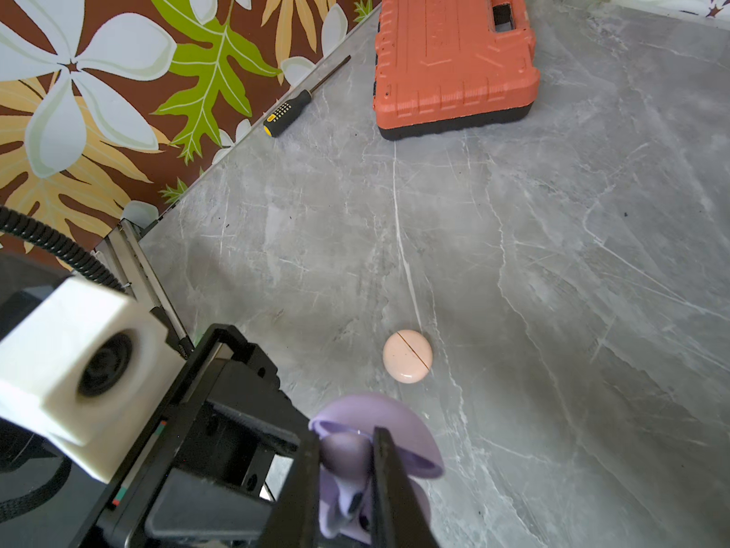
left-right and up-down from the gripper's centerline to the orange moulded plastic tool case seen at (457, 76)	Right by 14.0 centimetres; up by 12.0 centimetres.
